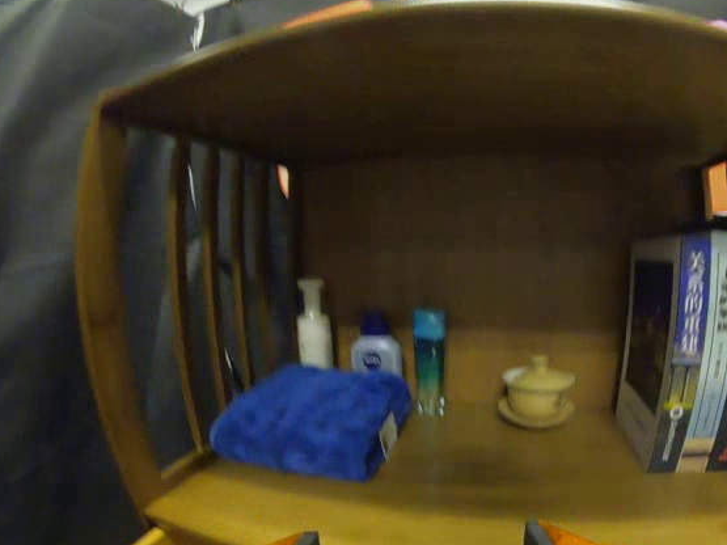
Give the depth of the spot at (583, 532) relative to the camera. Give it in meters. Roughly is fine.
0.22m.
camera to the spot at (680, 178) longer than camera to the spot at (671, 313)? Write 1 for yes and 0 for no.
1
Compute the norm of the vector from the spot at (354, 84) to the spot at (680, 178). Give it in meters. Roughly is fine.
0.43m.
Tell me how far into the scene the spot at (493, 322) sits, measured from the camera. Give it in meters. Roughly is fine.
0.53m.
